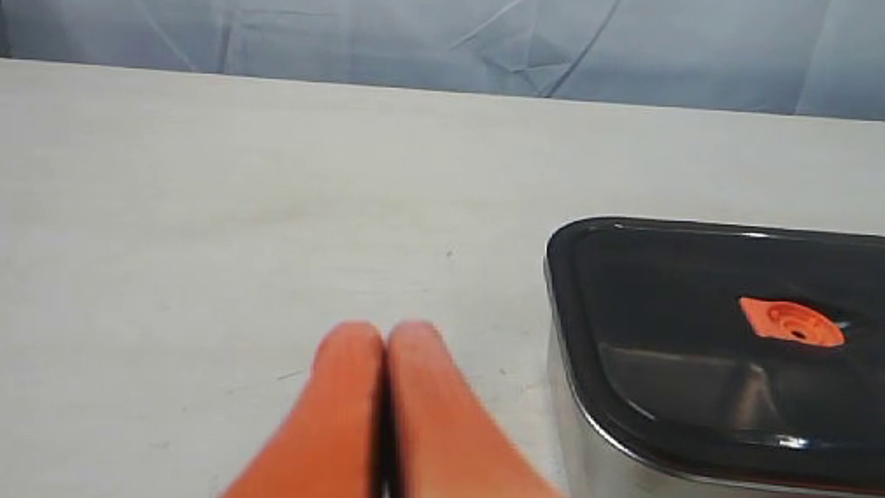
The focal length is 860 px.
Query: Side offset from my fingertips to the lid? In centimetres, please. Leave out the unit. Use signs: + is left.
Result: -13.5
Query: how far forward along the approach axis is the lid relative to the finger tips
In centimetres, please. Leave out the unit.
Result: 17.5
